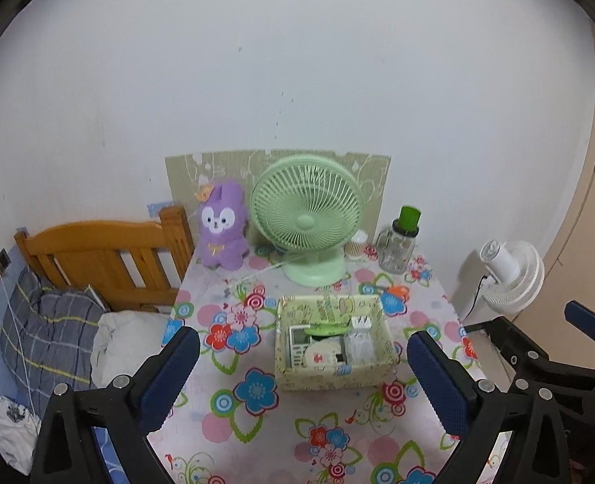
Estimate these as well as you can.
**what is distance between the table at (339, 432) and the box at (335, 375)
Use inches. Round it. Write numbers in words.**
five inches

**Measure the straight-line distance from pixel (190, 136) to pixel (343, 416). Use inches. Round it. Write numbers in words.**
twenty-seven inches

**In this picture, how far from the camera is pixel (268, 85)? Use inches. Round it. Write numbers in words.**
nineteen inches

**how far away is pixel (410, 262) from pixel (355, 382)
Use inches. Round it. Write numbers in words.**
eighteen inches

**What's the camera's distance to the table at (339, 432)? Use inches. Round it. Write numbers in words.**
thirteen inches

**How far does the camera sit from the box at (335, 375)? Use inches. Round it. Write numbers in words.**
fourteen inches

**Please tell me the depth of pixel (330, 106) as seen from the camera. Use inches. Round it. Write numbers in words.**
twenty-one inches

